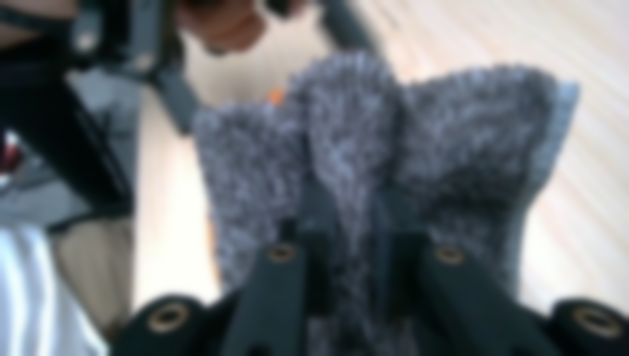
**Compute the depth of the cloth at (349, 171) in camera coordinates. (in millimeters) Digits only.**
81

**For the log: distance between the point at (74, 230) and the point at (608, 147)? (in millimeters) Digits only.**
461

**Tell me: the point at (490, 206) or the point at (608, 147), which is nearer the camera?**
point at (490, 206)

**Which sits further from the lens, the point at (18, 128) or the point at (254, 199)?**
point at (18, 128)

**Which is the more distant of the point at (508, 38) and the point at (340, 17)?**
point at (508, 38)

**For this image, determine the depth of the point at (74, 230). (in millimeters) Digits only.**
322

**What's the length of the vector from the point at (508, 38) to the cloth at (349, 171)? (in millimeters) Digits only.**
303

